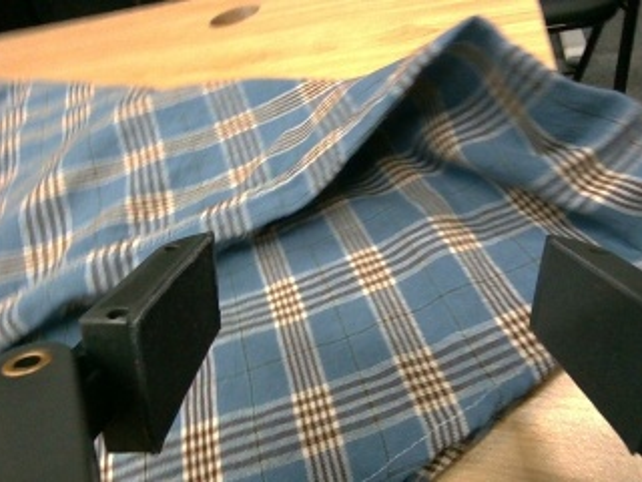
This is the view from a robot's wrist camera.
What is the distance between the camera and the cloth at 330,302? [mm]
The cloth at 330,302 sits about 161 millimetres away.
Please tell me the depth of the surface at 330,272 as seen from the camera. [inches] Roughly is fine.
It's 7 inches away.
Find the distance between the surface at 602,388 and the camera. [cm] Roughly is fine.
8 centimetres, roughly.
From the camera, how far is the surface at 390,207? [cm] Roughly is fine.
It's about 18 centimetres away.
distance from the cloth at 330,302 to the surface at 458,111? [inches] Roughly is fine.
Around 4 inches, point to point.
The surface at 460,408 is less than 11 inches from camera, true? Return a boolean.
true
